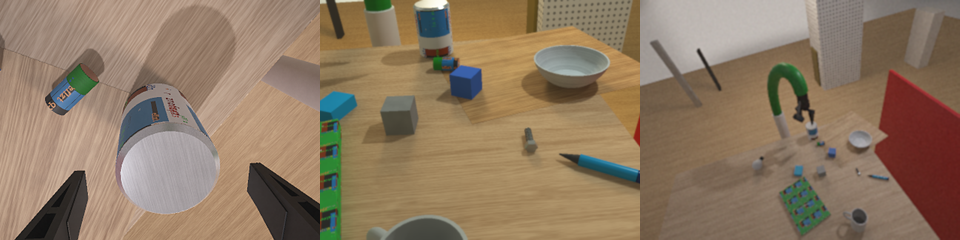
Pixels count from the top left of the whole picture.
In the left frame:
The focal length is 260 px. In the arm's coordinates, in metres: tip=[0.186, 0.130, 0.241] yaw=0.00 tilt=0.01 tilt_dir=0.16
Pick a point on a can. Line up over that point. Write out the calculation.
Can: pixel (164, 152)
Where the gripper would land: (148, 80)
Error right in the picture ≈ 0.005 m
Error up in the picture ≈ -0.021 m
Picture right, in the arm's axes = (cos(yaw), sin(yaw)) = (cos(0.00), sin(0.00)) = (1.000, 0.000)
Picture up, in the arm's axes = (-sin(yaw), cos(yaw)) = (0.000, 1.000)
Move = error right × picture right + error up × picture up = 0.005 × (1.000, 0.000) + (-0.021) × (0.000, 1.000) = (0.005, -0.021) m
Target = tip + move = (0.186, 0.130) + (0.005, -0.021) = (0.191, 0.109) m
Length of the move = √(0.005² + (-0.021)²) = 0.022 m
Already lined up (within 0.02 m)? 0.022 ≥ 0.02, so no
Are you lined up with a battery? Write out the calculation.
Battery: pixel (71, 90)
Where the gripper would land: (148, 80)
Error right in the picture ≈ -0.074 m
Error up in the picture ≈ 0.001 m
Picture right, in the arm's axes = (cos(yaw), sin(yaw)) = (cos(0.00), sin(0.00)) = (1.000, 0.000)
Picture up, in the arm's axes = (-sin(yaw), cos(yaw)) = (0.000, 1.000)
Move = error right × picture right + error up × picture up = -0.074 × (1.000, 0.000) + 0.001 × (0.000, 1.000) = (-0.074, 0.001) m
Target = tip + move = (0.186, 0.130) + (-0.074, 0.001) = (0.112, 0.131) m
Length of the move = √((-0.074)² + 0.001²) = 0.074 m
Lined up (within 0.02 m)? 0.074 ≥ 0.02, so no
